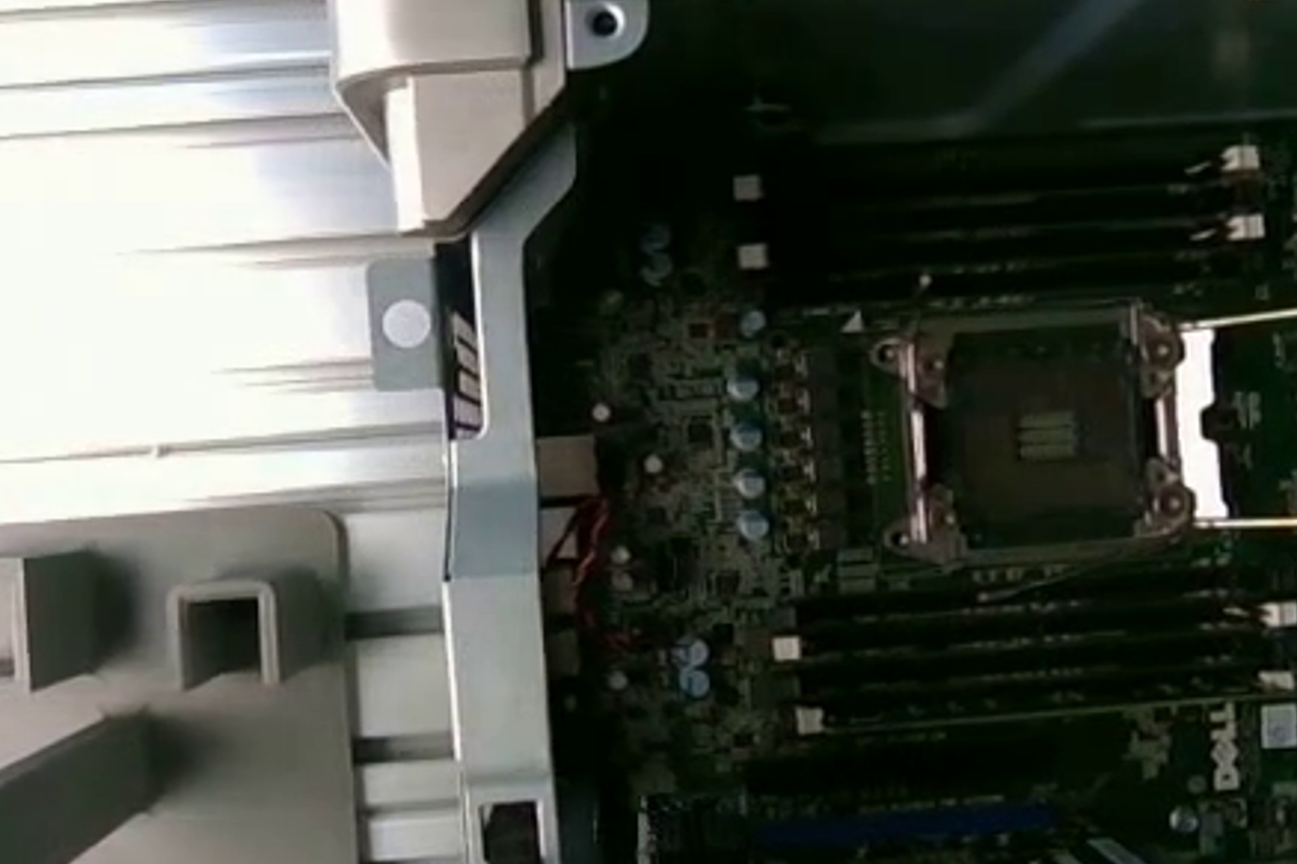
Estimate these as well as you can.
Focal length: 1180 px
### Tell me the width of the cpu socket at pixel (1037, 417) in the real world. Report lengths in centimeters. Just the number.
8.2

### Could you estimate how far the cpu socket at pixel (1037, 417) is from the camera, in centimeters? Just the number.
35.7

